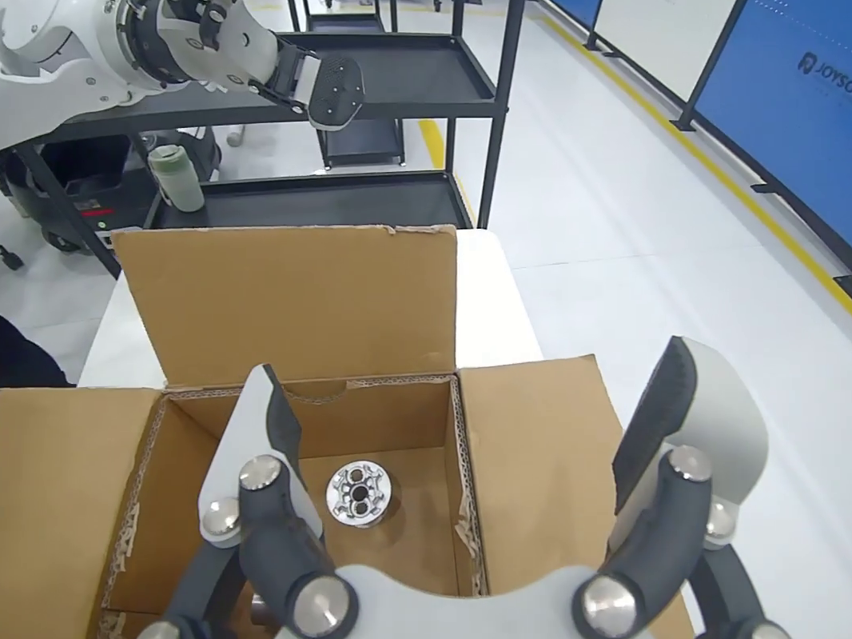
The estimate for the length of the green bottle at (175, 176) is 164 mm.
The distance between the lens and the black shelf rack at (399, 70) is 739 mm.
To grasp the green bottle at (175, 176), the gripper must open about 89 mm.
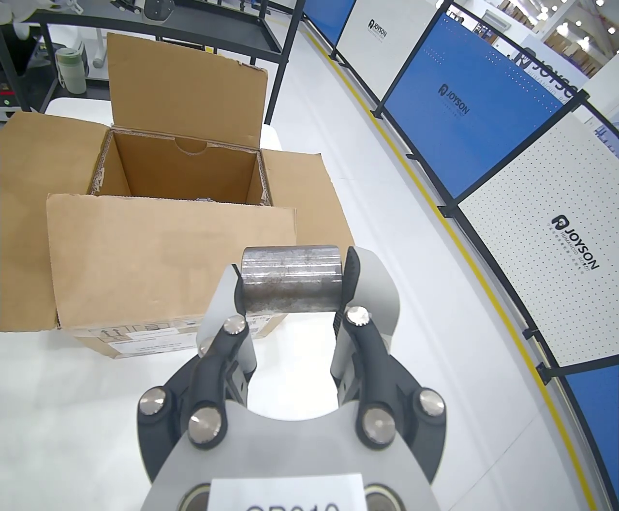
The estimate for the length of the short steel cylinder at (289, 291) is 50 mm.
The distance between the lens and the short steel cylinder at (289, 291) is 113 mm.
To grasp the short steel cylinder at (289, 291), the gripper must open about 34 mm.
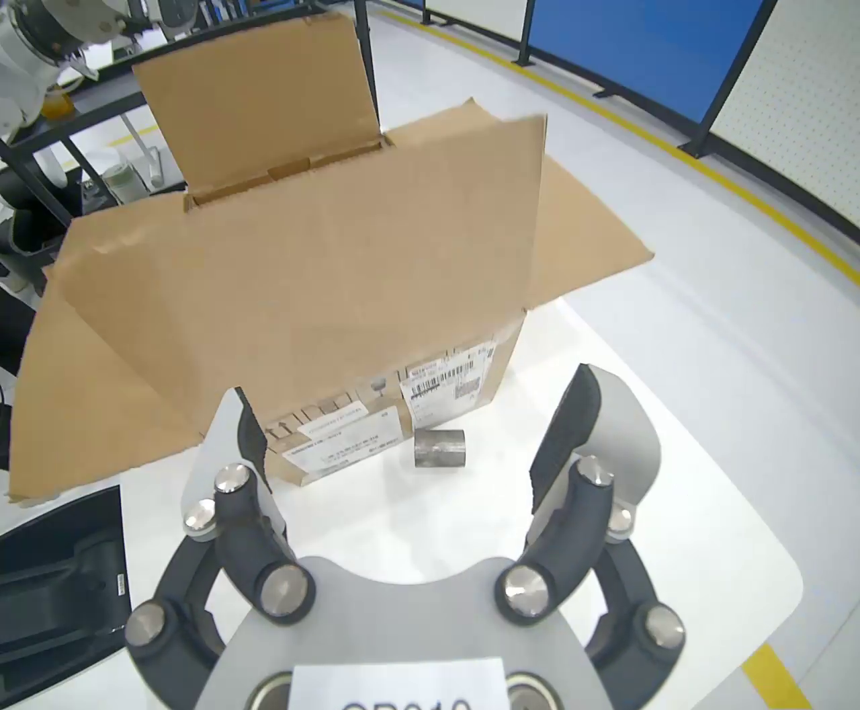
The distance between the lens and the short metal cylinder at (441, 450) is 310 mm.
To grasp the short metal cylinder at (441, 450), the gripper must open about 49 mm.
